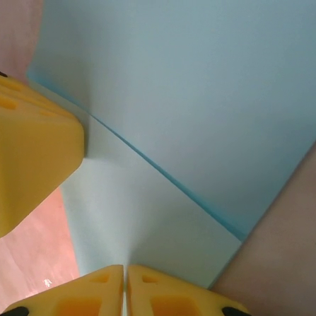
### Give the vertical distance between the gripper's pointing direction and the sheet at (195, 92) in the hand-mounted camera view. Give it in cm.
Moving 6.0cm up aligns it.

### How far to the left or right of where the gripper is pointing is the sheet at (195, 92) (cm)?
Maybe 1.7cm right.

